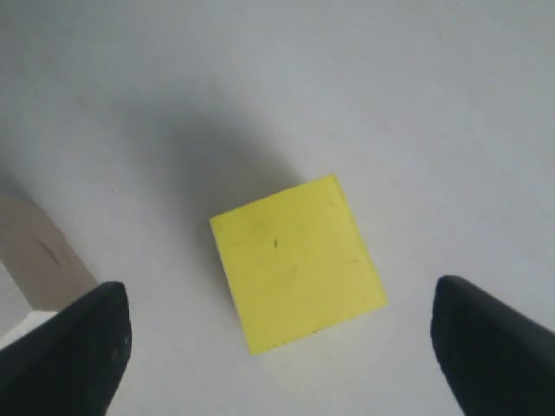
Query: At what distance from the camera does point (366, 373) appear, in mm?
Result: 224 millimetres
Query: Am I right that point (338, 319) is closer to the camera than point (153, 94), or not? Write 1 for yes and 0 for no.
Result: 1
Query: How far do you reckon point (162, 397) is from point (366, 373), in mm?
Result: 107 millimetres
